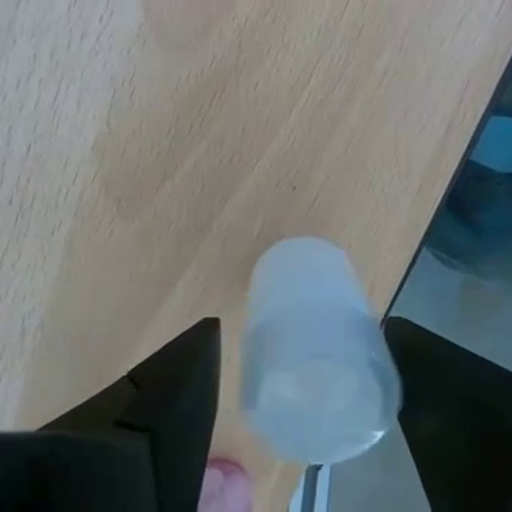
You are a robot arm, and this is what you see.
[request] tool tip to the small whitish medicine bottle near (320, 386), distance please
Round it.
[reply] ~2 cm.
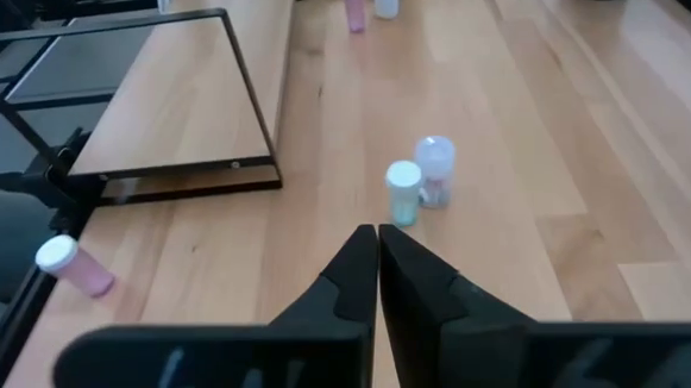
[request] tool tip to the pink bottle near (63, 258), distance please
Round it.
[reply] ~29 cm.
